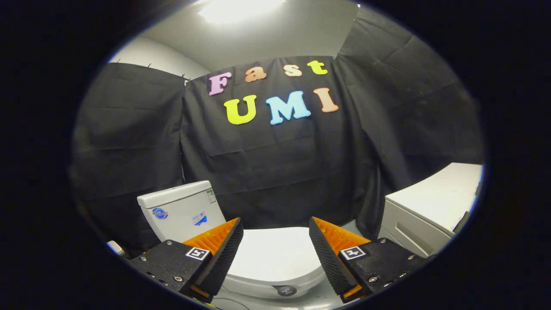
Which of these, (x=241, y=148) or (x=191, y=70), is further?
(x=191, y=70)

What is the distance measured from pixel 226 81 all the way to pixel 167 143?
3.316 feet

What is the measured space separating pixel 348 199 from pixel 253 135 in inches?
42.49

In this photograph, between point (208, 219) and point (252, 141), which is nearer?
point (208, 219)

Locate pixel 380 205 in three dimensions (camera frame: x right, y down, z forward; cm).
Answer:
(73.9, 37.7, 79.0)

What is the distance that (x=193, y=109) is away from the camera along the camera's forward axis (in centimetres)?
119.2

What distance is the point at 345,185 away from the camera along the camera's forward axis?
1.146 metres

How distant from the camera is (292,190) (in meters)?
1.143

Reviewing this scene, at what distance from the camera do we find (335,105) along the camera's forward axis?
1.196m

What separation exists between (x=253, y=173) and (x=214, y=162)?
1.223ft

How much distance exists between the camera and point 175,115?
1.101m

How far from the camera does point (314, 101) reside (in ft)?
3.984

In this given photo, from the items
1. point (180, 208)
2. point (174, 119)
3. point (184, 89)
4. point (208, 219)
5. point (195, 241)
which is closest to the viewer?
point (195, 241)

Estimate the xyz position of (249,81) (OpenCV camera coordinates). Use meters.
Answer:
(-0.326, -1.001, 1.304)

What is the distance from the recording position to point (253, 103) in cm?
123.9

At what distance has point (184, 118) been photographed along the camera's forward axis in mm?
1176

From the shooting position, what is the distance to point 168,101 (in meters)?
1.003

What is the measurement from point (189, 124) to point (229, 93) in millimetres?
561

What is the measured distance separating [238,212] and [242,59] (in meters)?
3.263

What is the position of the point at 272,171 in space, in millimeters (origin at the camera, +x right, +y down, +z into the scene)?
(-55, 102, 1151)

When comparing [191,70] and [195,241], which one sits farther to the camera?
[191,70]

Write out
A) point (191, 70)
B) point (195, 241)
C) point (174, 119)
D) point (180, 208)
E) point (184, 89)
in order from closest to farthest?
point (195, 241) < point (180, 208) < point (174, 119) < point (184, 89) < point (191, 70)

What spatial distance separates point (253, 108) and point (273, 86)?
1.184ft
